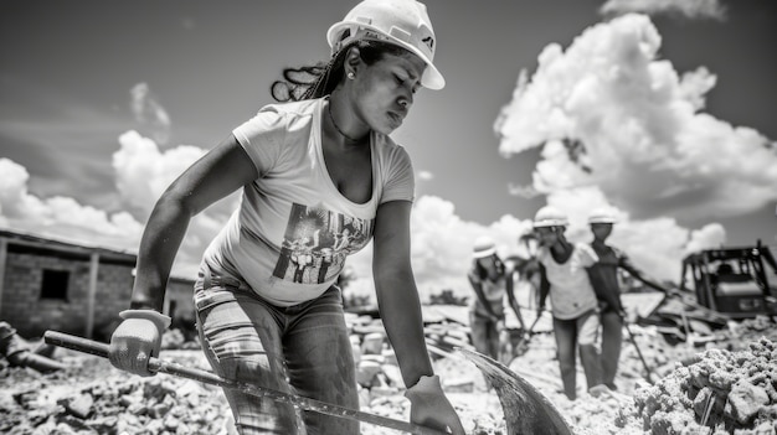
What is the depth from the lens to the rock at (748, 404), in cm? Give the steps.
Opposite edges: (761, 387), (732, 417)
Actual size parallel to the image plane ≈ 14.7 cm
Size in pixels = √((761 - 732)² + (417 - 387)²) = 42 px
Focal length ≈ 480 px
Depth = focal length × actual size / size in pixels = 480 × 14.7 / 42 = 168.0 cm
